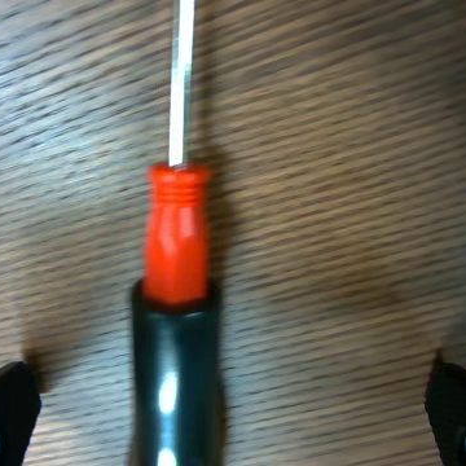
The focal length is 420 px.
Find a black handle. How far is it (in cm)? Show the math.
Pixel: (174, 332)
Edge pixels: (135, 374), (218, 374)
Size in pixels = 218 − 135 = 83 px
Physical size ≈ 1.6 cm
Depth = focal length × physical size ÷ size in pixels = 420 × 1.6 ÷ 83 = 8.1 cm
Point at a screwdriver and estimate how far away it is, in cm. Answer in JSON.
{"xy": [176, 297], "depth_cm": 7.6}
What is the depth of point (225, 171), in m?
0.081
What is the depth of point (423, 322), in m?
0.093
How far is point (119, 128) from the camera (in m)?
0.079
